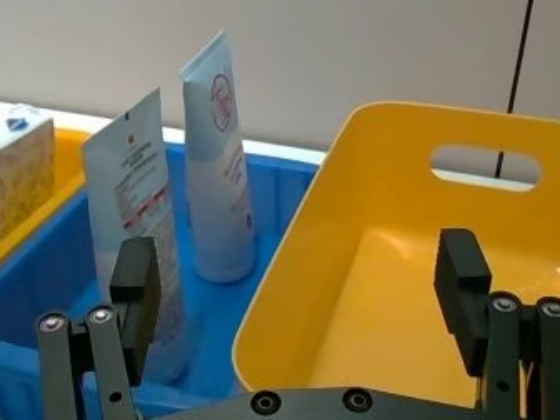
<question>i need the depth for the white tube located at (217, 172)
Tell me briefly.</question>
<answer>0.420 meters or so.</answer>
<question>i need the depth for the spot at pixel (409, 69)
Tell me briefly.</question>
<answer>0.594 meters or so.</answer>
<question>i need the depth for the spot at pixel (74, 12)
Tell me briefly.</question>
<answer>0.659 meters or so.</answer>
